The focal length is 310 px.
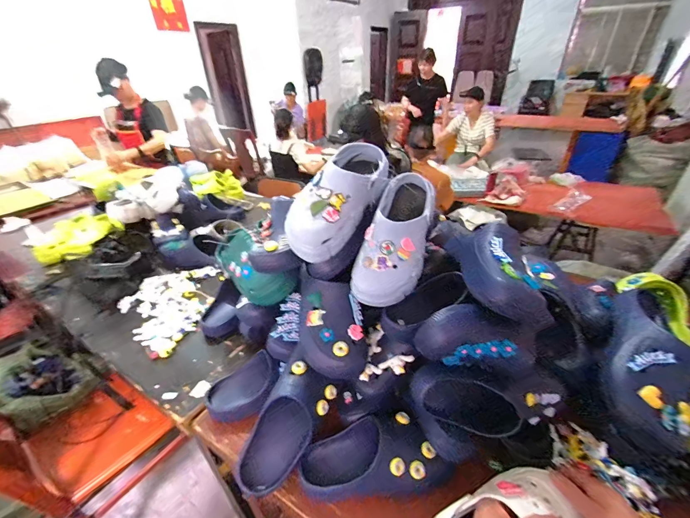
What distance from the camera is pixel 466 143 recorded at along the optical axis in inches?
100.77

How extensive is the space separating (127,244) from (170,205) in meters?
0.228

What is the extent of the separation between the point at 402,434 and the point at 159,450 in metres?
1.283

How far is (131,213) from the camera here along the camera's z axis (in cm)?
117.8

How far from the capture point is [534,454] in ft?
1.759

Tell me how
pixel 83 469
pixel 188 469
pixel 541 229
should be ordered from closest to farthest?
pixel 83 469, pixel 188 469, pixel 541 229

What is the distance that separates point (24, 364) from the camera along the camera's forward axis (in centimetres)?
112.3

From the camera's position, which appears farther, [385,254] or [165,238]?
[165,238]

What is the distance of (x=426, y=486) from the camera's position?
20.01 inches

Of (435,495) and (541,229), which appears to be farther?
(541,229)

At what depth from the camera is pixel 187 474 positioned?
1.270m

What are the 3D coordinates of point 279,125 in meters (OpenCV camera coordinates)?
(-0.541, -1.109, 2.544)

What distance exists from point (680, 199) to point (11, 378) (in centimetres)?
276.1

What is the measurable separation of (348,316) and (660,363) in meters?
0.521

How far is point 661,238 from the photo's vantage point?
5.594 feet

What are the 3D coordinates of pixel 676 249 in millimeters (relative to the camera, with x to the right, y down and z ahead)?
(1850, -52, 1709)

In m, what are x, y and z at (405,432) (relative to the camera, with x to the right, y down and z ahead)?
(0.107, 0.309, 0.545)

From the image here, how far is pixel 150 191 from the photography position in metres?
1.183

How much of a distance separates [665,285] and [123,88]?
2500 millimetres

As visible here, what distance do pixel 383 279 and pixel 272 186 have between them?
1.765 meters

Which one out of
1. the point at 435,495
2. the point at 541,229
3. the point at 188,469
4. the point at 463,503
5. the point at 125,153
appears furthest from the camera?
the point at 541,229

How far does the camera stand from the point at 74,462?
973mm

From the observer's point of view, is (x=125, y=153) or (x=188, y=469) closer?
(x=188, y=469)
